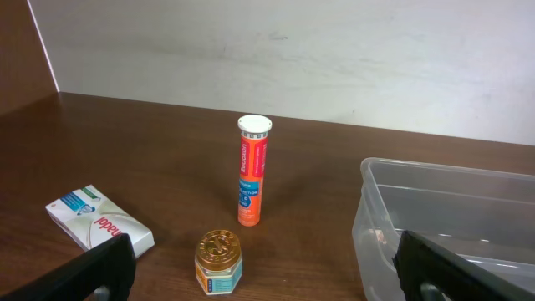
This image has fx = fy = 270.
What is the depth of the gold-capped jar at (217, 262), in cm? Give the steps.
Real span ~ 4.1 cm
Edges: (195, 262), (242, 262)
Apparent span = 242 - 195 = 47 px
Depth = focal length * real span / apparent span = 270 * 4.1 / 47 = 23.6 cm
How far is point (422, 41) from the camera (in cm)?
52.9
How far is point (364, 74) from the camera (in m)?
0.57
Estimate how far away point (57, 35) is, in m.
0.60
